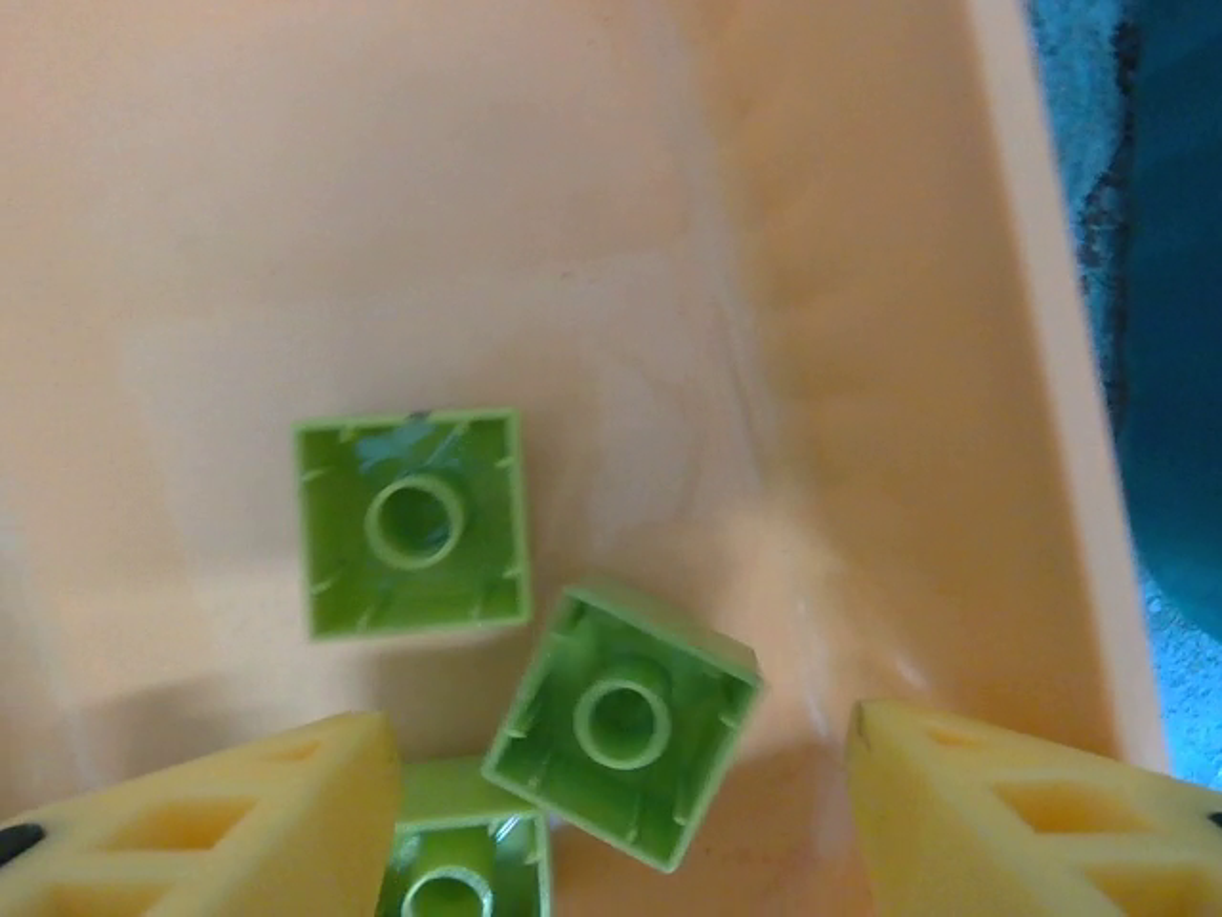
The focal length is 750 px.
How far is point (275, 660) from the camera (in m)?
0.126
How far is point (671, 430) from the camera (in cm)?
12.9
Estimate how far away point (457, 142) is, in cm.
12.3
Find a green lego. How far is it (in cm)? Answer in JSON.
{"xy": [413, 501], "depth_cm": 11.7}
